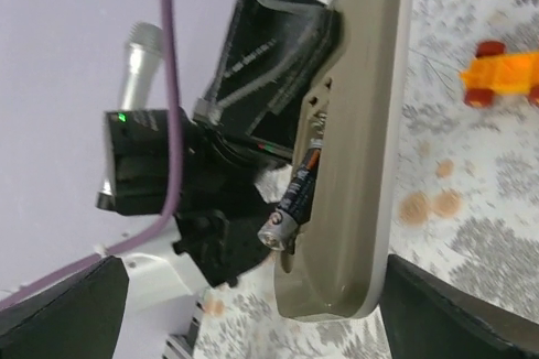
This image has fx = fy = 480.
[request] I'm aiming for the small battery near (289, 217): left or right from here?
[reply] right
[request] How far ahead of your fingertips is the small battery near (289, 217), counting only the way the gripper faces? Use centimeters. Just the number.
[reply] 1.5
